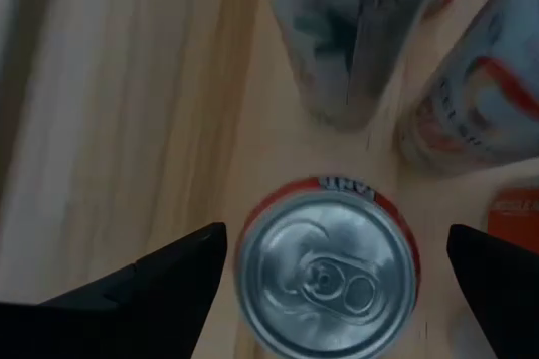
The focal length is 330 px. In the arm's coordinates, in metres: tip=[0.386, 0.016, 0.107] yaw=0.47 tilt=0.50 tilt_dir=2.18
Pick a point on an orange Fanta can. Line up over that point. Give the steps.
Orange Fanta can: pixel (329, 277)
Going straight down, the gripper lands at: (341, 241)
Offset right in the picture ≈ -0.004 m
Offset up in the picture ≈ -0.010 m
Picture right, in the arm's axes = (cos(yaw), sin(yaw)) = (cos(0.47), sin(0.47)) = (0.892, 0.453)
Picture up, in the arm's axes = (-sin(yaw), cos(yaw)) = (-0.453, 0.892)
Move = offset right × picture right + offset up × picture up = -0.004 × (0.892, 0.453) + (-0.010) × (-0.453, 0.892) = (0.001, -0.011) m
New position = tip + move = (0.386, 0.016) + (0.001, -0.011) = (0.387, 0.005) m
Distance to move = √(0.001² + (-0.011)²) = 0.011 m
Lined up to begin with (within 0.02 m)? 0.011 < 0.02, so yes
